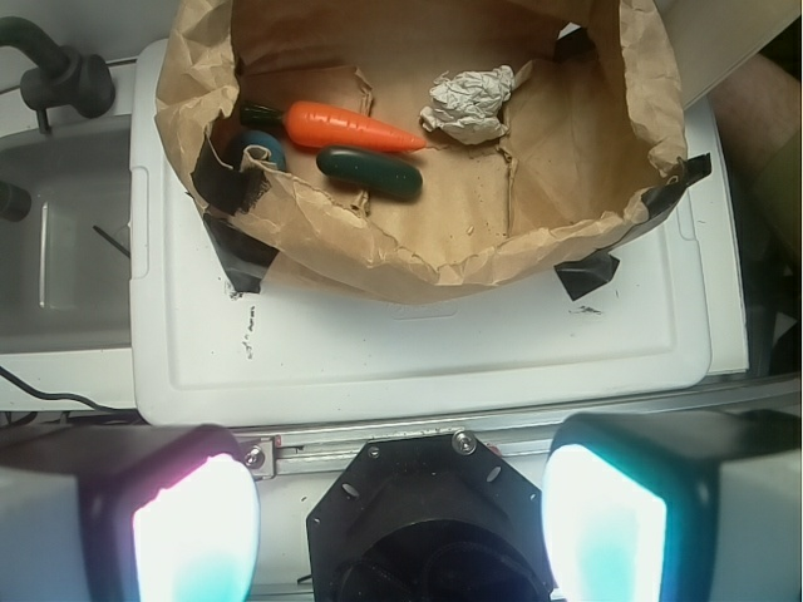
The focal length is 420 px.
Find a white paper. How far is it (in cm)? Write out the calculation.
Position in the image: (472, 102)
Edge pixels: (422, 115), (504, 102)
Span in the image = √((504 − 422)² + (115 − 102)²) = 83 px
Real span ≈ 5.6 cm
Distance from the camera = focal length × real span / span in the image = 420 × 5.6 / 83 = 28.3 cm
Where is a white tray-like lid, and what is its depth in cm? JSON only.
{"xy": [428, 353], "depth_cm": 28.9}
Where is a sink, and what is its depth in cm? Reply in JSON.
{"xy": [63, 238], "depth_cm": 32.2}
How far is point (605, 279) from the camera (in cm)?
28.3
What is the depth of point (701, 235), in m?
0.30
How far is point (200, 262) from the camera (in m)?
0.30
